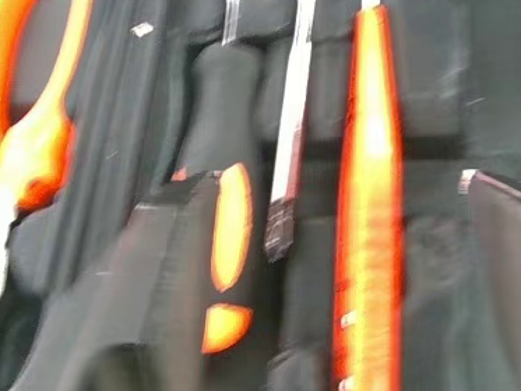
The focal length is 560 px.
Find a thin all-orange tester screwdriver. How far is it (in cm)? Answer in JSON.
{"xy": [365, 215], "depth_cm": 12.9}
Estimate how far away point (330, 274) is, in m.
0.135
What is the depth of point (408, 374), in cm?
11.8
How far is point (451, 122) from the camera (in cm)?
14.0
